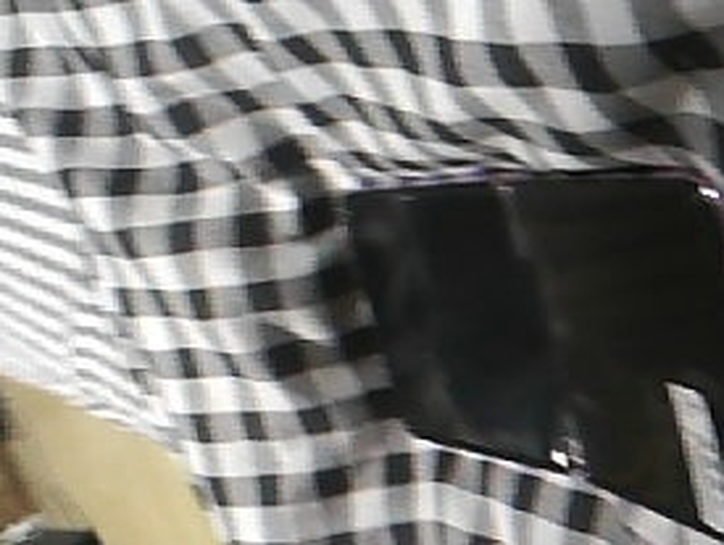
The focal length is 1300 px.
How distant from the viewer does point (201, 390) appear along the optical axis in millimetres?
411

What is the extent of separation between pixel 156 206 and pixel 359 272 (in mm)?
70

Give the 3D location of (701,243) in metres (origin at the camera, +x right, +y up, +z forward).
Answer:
(0.059, 0.005, 0.221)

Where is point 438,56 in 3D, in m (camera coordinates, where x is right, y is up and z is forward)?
(0.014, 0.039, 0.235)

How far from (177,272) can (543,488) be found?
13.9 centimetres

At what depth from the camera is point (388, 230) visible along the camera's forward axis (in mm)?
339

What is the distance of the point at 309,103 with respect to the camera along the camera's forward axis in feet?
1.05

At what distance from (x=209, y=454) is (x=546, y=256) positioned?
0.581ft

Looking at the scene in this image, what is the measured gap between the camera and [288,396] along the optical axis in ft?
1.28

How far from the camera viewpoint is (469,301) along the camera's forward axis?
313mm

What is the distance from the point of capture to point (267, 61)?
0.32 meters

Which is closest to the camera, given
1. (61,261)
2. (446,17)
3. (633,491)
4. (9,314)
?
(446,17)

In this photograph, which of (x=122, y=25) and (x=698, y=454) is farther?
(x=122, y=25)

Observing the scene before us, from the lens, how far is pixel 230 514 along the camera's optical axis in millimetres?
414

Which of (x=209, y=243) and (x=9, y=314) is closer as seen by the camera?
(x=209, y=243)

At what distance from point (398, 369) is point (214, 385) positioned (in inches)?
2.56

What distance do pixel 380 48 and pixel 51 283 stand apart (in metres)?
0.63

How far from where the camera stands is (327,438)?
0.39 m

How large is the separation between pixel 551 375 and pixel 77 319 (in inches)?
23.12

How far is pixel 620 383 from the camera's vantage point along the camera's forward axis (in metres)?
0.27

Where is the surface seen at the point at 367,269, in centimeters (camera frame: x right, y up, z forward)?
(0.2, 0.1, 36.2)

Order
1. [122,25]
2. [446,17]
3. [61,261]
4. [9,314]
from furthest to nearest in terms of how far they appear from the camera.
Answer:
[9,314] > [61,261] > [122,25] > [446,17]

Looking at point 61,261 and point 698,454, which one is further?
point 61,261
